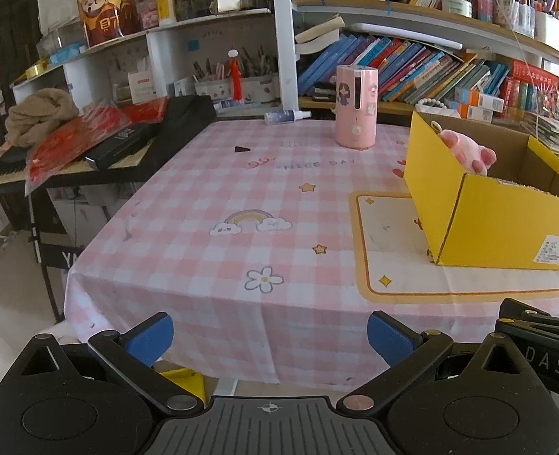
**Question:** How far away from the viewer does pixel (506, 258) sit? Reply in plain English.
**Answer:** Depth: 28.9 cm.

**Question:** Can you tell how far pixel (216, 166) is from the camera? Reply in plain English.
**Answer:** Estimated at 55.0 cm.

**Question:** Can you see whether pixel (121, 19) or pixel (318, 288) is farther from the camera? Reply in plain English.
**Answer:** That's pixel (121, 19).

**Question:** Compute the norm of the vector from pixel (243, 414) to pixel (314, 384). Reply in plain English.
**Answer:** About 37.4 cm apart.

